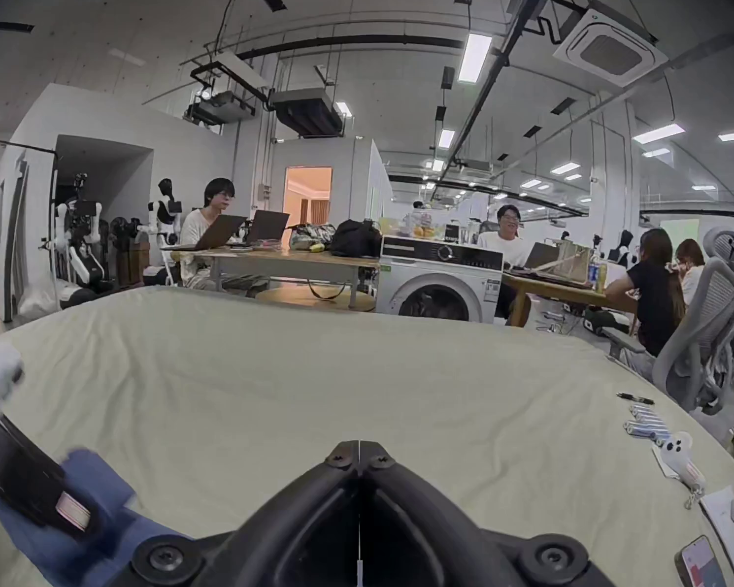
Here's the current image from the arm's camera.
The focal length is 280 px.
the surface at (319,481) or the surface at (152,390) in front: surface at (319,481)
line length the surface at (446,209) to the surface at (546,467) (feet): 26
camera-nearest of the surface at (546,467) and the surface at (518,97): surface at (546,467)
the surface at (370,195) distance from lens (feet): 21
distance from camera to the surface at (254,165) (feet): 18
